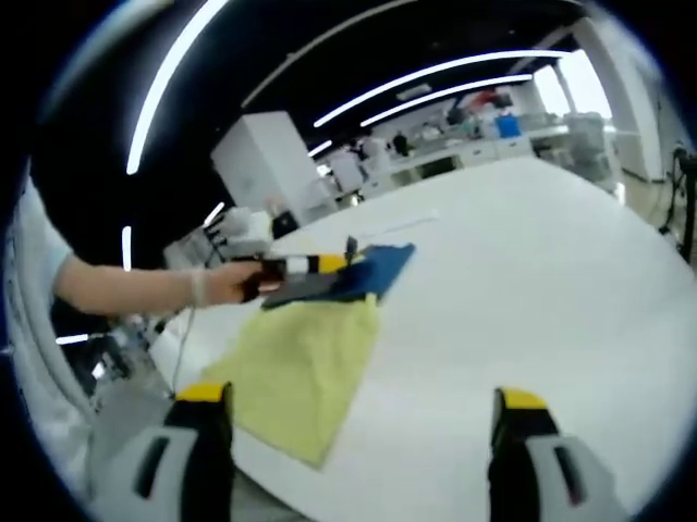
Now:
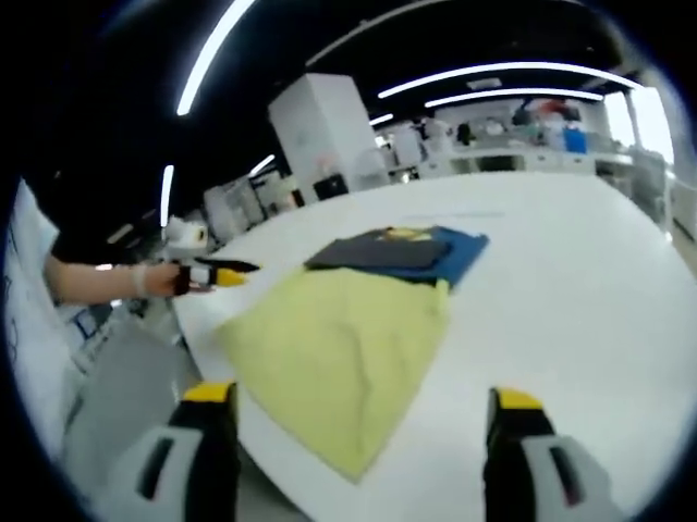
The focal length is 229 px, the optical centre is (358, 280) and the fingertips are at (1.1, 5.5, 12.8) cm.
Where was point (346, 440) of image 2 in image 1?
[307, 438]
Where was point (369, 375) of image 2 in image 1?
[320, 384]
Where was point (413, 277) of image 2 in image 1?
[345, 297]
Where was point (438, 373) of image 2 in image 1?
[371, 372]
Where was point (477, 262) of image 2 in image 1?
[405, 270]
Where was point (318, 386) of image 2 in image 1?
[283, 401]
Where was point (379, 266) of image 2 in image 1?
[319, 294]
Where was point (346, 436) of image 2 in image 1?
[307, 434]
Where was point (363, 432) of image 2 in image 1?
[319, 428]
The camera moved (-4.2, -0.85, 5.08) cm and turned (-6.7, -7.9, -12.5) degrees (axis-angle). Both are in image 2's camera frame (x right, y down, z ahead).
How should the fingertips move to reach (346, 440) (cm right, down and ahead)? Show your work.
In image 1: (307, 438)
Lens distortion: large, but it mostly cancels out here
Without the rotation = (307, 438) rotated by (6.7, 7.9, 12.5) degrees = (314, 388)
Parallax in y = 388 - 440 = -52 px
Pixels from centre = 388 - 280 = 108 px
Depth = (focal length · move down - pixels from centre · move ahead) / parallax = (229 · (-0.85) - 108 · 5.08) / (-52) = (-194.65 - 548.64) / (-52) = -743.29 / (-52) = 14.3 cm
Right of the camera ≈ -0.9 cm
Down from the camera ≈ 12.2 cm
Offset = (right, down, depth) - fingertips = (-0.9, 12.2, 14.3) - (1.1, 5.5, 12.8) = (-2.0, 6.7, 1.5) cm
Is that point where the fingertips would close? no
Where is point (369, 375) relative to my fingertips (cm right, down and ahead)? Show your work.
In image 1: (320, 384)
Lens distortion: too large to triangulate
Estimated depth ≈ 19.7 cm
Right of the camera ≈ 1.1 cm
Down from the camera ≈ 8.8 cm
Offset = (right, down, depth) - fingertips = (1.1, 8.8, 19.7) - (1.1, 5.5, 12.8) = (0.0, 3.3, 6.9) cm
Is that point where the fingertips would close? no
